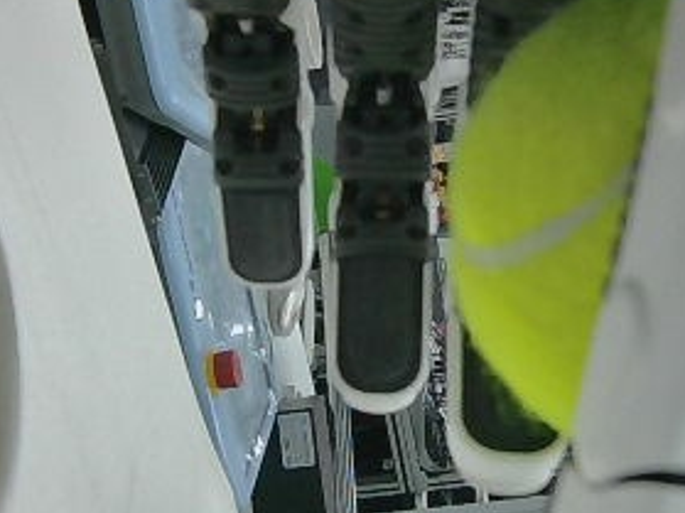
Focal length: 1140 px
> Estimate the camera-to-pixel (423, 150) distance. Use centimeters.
18.2
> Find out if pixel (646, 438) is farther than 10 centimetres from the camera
Nope
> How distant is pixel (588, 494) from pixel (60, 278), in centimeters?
39.5
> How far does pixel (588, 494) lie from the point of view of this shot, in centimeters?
8.6
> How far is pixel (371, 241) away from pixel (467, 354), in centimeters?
3.4
